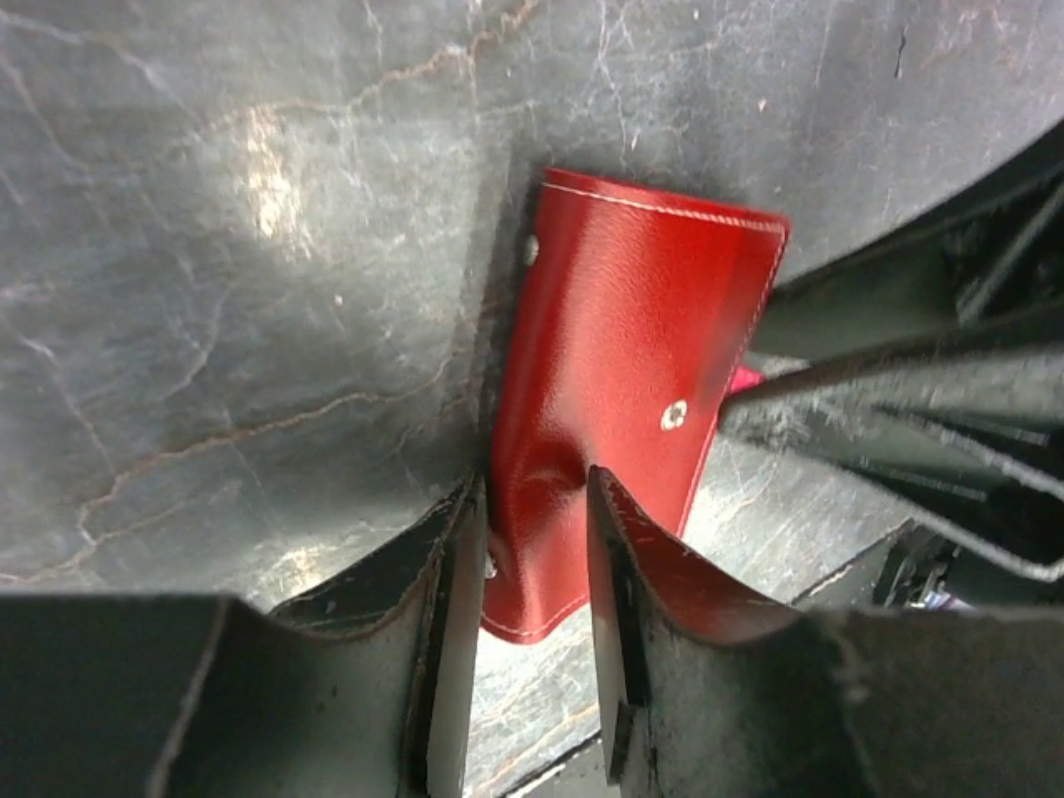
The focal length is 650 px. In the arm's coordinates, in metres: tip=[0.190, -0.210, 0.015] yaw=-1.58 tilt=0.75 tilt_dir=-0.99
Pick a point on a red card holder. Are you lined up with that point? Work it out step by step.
Red card holder: at (644, 291)
Where the gripper would land if lowered vertically: (533, 486)
Error right in the picture ~ 0.023 m
Error up in the picture ~ 0.044 m
Picture right, in the arm's axes = (cos(yaw), sin(yaw)) = (cos(-1.58), sin(-1.58)) = (-0.009, -1.000)
Picture up, in the arm's axes = (-sin(yaw), cos(yaw)) = (1.000, -0.009)
Move = error right * picture right + error up * picture up = 0.023 * (-0.009, -1.000) + 0.044 * (1.000, -0.009) = (0.044, -0.023) m
Target = tip + move = (0.190, -0.210) + (0.044, -0.023) = (0.234, -0.233) m
Length of the move = sqrt(0.044**2 + (-0.023)**2) = 0.050 m
Lined up (within 0.02 m)? 0.050 >= 0.02, so no
